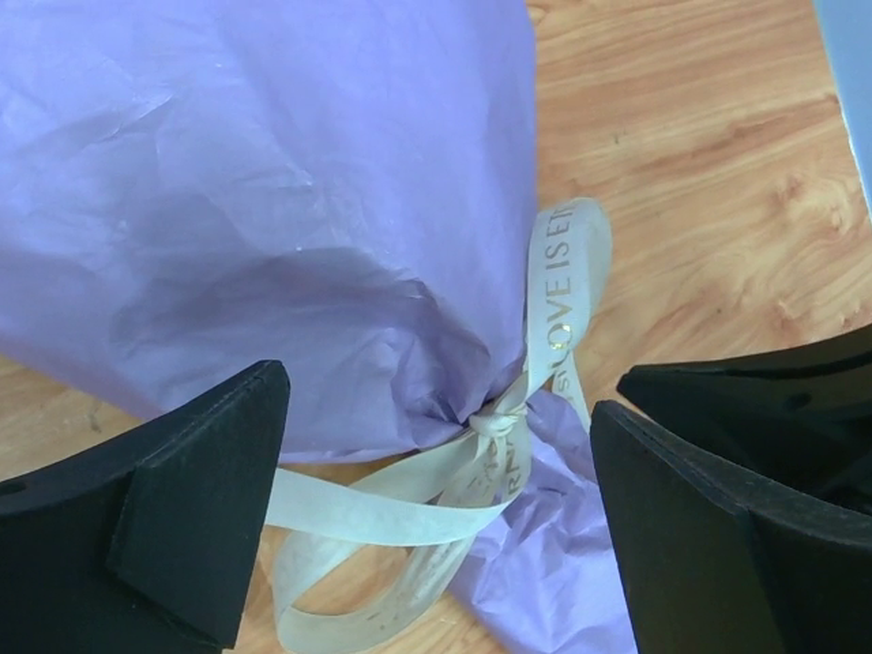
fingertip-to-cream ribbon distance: 3.9 in
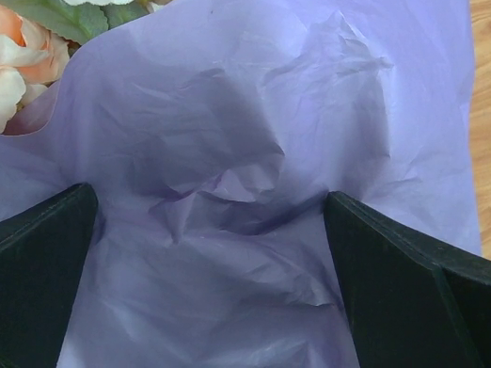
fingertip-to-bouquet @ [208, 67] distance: 2.1 in
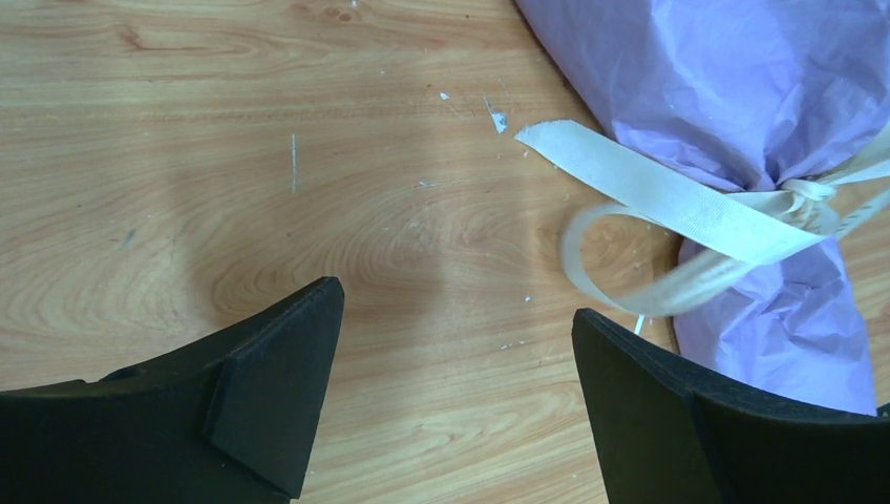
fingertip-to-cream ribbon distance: 6.3 in
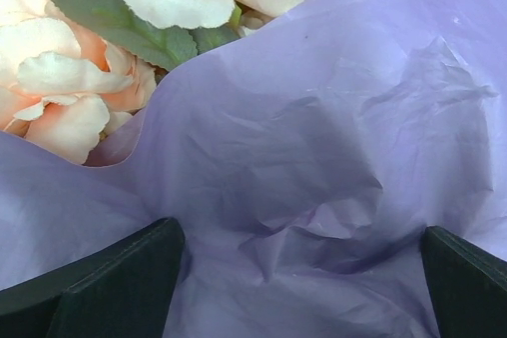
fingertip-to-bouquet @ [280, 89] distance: 2.2 in
